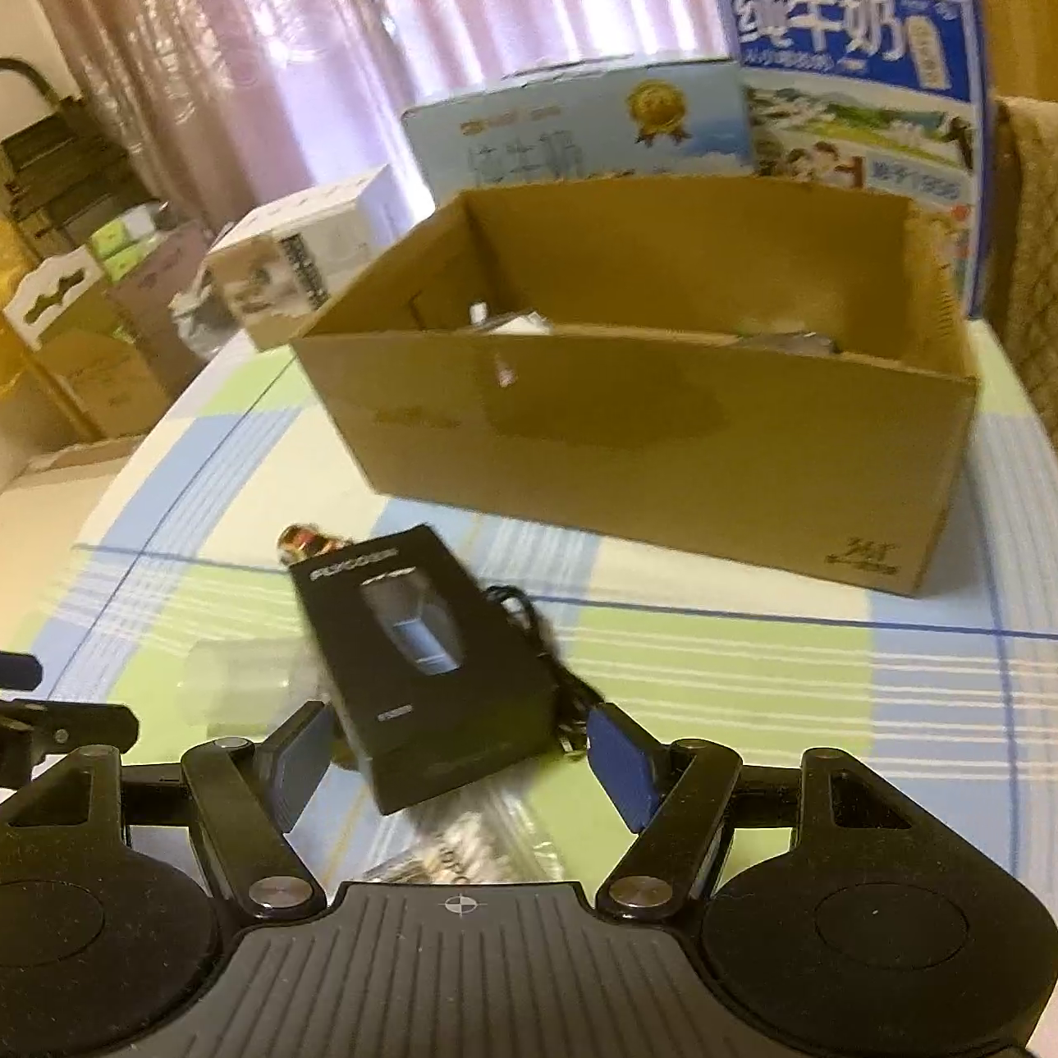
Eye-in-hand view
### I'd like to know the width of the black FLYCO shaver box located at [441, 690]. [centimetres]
~7.9 centimetres

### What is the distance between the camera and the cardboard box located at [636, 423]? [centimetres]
~24.8 centimetres

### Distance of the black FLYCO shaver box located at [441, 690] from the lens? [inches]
~9.1 inches

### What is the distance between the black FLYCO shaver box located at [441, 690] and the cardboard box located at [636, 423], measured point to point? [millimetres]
~136 millimetres

